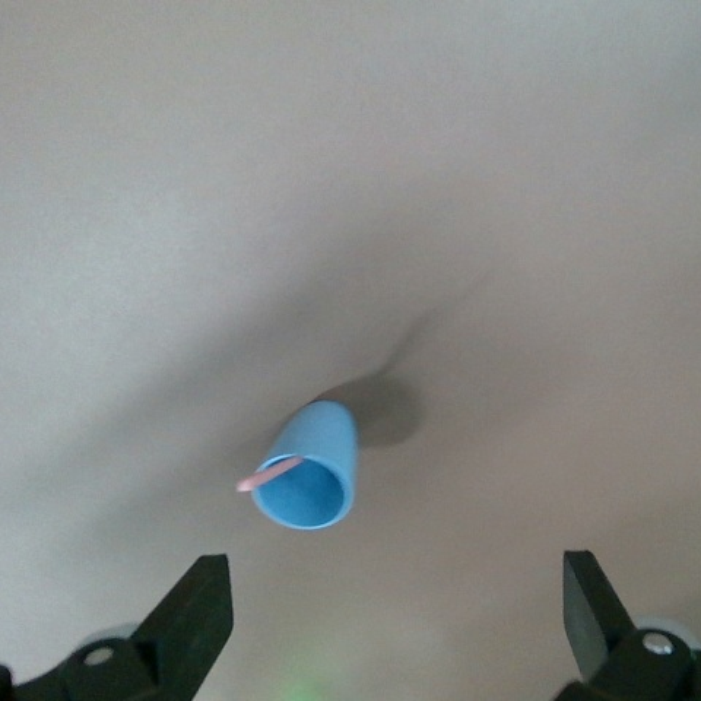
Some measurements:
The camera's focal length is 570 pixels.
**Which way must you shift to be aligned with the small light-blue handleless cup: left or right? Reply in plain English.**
It's left for the small light-blue handleless cup.

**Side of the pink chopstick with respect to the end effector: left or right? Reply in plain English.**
For the pink chopstick, it's left.

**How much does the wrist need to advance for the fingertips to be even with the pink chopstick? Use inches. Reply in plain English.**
Around 10.8 inches forward.

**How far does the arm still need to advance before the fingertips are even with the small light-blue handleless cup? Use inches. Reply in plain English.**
12.5 inches along the approach axis.

